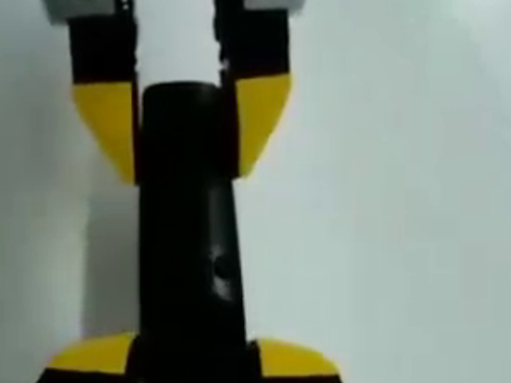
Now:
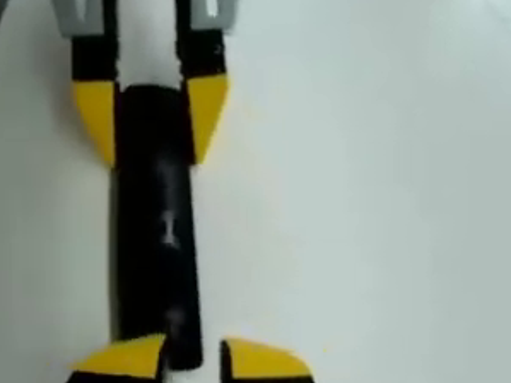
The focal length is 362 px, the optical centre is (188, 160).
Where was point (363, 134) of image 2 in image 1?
[311, 190]
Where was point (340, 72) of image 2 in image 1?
[294, 120]
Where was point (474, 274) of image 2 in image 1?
[425, 336]
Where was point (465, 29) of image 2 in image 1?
[447, 60]
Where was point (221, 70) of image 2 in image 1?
moved
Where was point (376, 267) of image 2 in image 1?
[310, 333]
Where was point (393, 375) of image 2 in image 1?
out of view
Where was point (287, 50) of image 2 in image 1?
hidden
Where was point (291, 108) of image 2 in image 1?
hidden
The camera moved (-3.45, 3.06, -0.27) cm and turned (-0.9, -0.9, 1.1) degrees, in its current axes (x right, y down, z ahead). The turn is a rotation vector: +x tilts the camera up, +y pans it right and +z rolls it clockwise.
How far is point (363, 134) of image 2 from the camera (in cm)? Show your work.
Match in image 1: (311, 190)
Lens distortion: too large to triangulate
Estimated depth: about 21.6 cm
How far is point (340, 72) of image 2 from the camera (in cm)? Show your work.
Match in image 1: (294, 120)
Lens distortion: too large to triangulate
Estimated depth: about 23.9 cm
